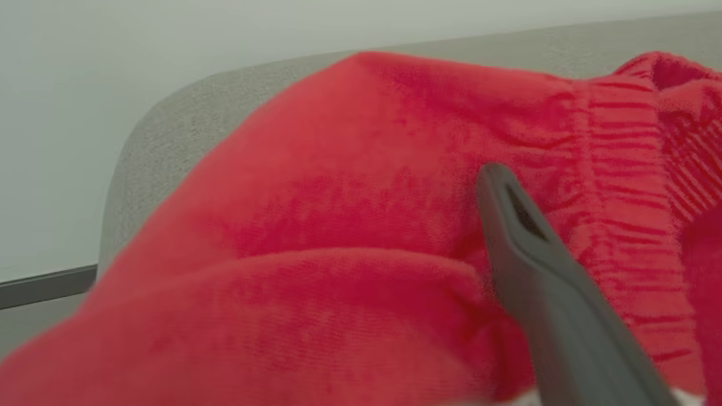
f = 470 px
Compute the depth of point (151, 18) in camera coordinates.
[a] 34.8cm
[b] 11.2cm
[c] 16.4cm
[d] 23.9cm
a

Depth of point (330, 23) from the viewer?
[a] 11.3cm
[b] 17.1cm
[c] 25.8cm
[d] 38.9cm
d

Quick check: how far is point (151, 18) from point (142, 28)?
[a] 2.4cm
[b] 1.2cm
b

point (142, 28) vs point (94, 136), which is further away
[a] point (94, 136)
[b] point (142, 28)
a

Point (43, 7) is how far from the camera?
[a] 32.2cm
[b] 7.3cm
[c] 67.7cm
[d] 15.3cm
a

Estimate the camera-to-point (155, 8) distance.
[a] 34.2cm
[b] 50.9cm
a

